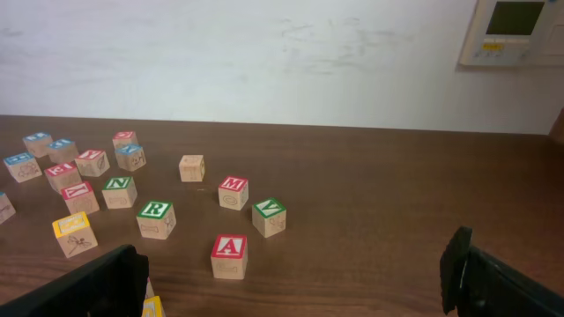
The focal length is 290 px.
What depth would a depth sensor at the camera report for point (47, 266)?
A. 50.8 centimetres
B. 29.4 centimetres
B. 29.4 centimetres
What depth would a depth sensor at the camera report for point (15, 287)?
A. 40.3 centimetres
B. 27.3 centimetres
B. 27.3 centimetres
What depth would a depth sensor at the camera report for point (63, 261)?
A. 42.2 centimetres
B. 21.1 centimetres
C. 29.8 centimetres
C. 29.8 centimetres
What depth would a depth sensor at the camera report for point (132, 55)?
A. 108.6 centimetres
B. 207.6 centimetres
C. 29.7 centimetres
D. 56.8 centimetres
D. 56.8 centimetres
